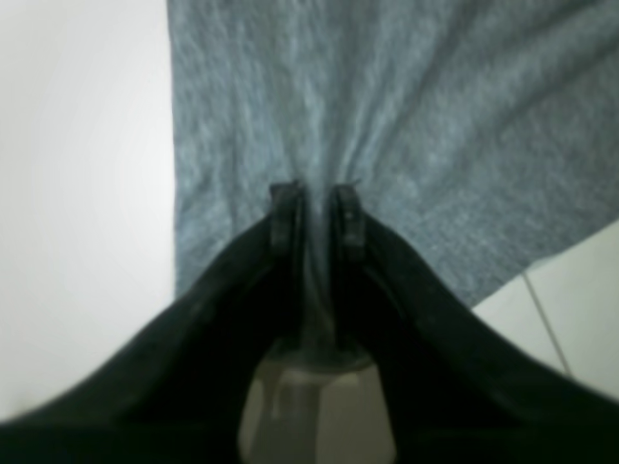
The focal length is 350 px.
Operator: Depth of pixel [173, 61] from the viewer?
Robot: ~4.7 in.
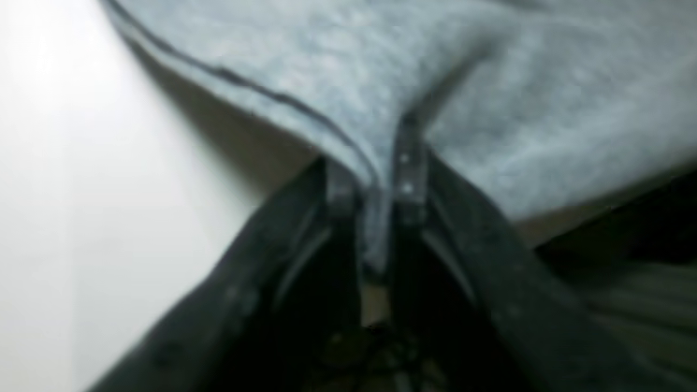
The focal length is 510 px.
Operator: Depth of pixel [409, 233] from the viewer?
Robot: ~3.5 in.
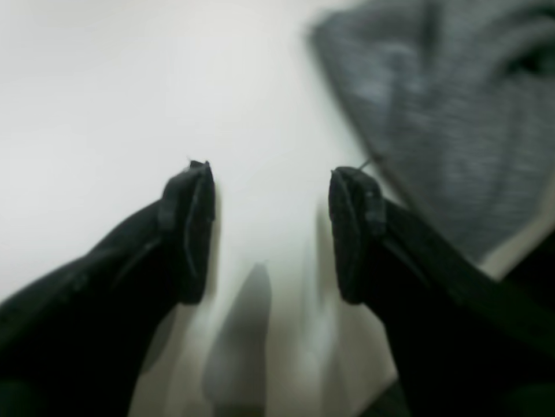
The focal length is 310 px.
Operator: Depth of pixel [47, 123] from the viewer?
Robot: ~4.5 in.
